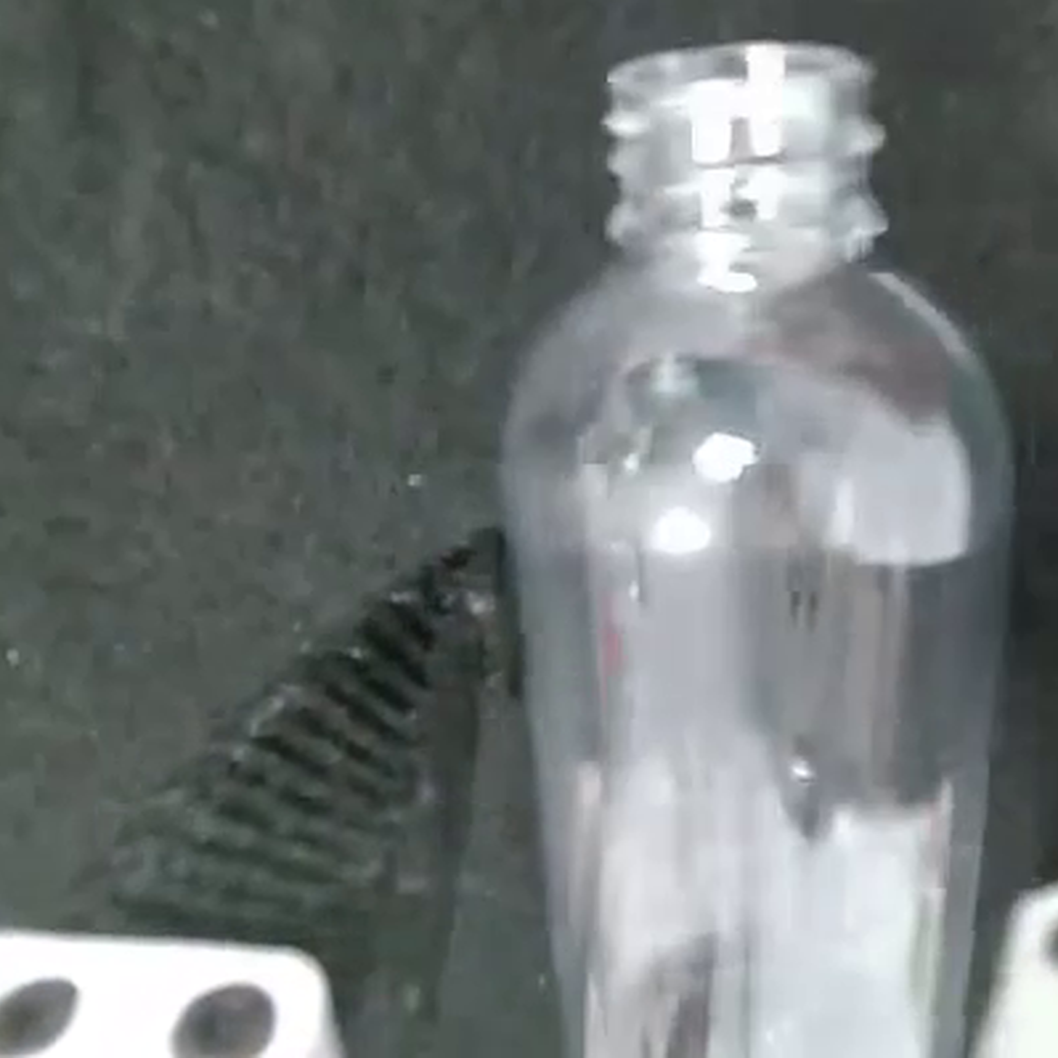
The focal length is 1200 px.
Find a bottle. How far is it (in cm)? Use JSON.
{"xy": [759, 494], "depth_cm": 10.7}
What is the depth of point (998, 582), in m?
0.12
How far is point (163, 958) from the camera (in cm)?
7.6
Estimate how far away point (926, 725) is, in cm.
11.5
